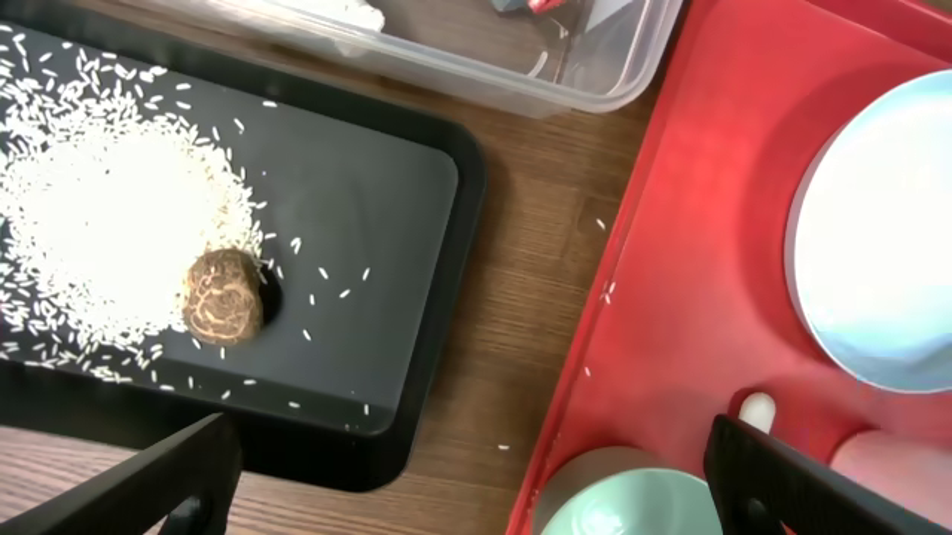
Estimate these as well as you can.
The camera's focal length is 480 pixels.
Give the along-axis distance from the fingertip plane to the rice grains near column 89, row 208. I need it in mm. approximately 157 millimetres
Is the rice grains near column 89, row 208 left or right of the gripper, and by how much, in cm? left 19.3 centimetres
